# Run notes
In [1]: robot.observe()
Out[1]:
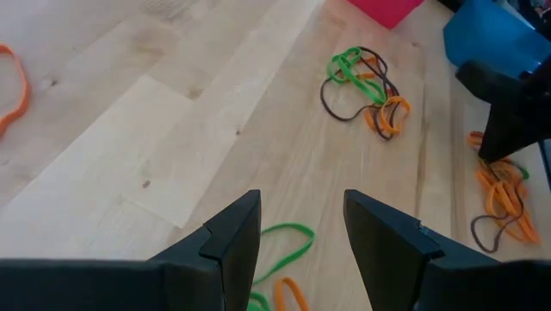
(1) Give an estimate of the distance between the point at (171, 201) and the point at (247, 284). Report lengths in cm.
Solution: Roughly 13.0 cm.
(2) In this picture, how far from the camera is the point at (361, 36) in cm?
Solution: Roughly 39.2 cm.
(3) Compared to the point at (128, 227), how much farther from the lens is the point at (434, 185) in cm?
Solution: Roughly 13.0 cm.
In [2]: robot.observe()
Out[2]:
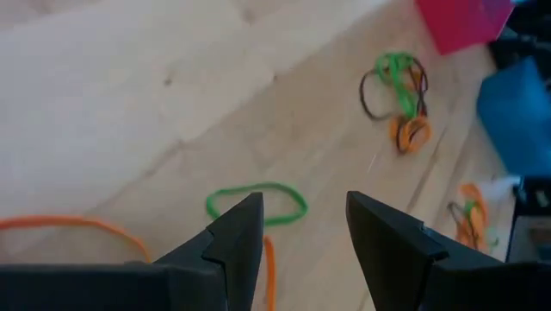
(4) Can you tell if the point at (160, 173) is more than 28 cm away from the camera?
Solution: No.
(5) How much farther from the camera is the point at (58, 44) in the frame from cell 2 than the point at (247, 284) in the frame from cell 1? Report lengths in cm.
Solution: 6.0 cm.
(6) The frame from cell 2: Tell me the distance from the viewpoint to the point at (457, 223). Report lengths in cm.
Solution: Roughly 35.9 cm.
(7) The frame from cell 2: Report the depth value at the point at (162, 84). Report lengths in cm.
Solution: Roughly 17.0 cm.
